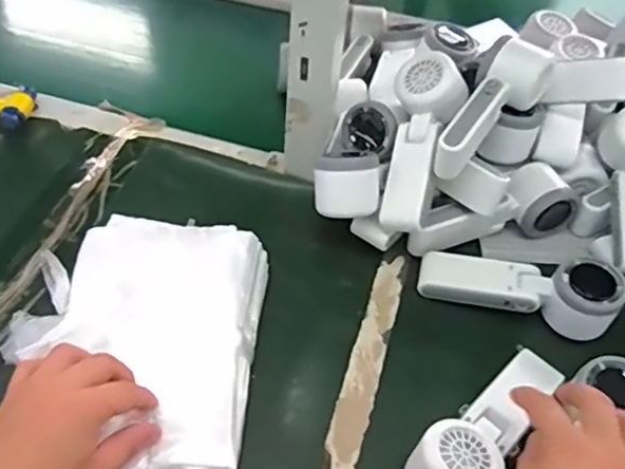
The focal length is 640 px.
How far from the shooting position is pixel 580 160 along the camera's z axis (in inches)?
25.08

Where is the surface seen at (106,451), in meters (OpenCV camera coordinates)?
(-0.131, 0.138, 0.401)

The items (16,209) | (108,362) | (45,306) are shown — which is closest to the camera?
(108,362)

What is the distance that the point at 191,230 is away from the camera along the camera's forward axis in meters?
0.562

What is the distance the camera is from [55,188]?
25.26 inches

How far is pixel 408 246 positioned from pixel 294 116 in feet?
0.535

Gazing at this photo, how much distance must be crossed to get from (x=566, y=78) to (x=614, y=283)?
0.684 feet

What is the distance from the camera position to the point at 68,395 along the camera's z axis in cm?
39.2

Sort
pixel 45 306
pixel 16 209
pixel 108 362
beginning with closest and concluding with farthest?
pixel 108 362 → pixel 45 306 → pixel 16 209

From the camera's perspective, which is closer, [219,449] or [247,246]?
[219,449]

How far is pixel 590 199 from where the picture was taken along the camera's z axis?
0.629 m

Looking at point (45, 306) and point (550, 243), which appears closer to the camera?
point (45, 306)

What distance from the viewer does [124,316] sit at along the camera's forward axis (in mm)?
478

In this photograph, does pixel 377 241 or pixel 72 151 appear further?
pixel 72 151

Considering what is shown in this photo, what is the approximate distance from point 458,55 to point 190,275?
1.202ft

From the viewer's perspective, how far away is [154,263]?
1.758 ft

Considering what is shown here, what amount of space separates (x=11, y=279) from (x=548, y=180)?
513mm

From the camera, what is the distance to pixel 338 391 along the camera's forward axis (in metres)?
0.518

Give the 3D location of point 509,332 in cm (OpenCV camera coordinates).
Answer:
(17.1, 8.5, 56.1)

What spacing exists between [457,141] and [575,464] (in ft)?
0.880

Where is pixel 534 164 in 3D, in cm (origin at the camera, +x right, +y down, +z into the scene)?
(21.8, -6.9, 63.4)

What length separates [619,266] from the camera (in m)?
0.575
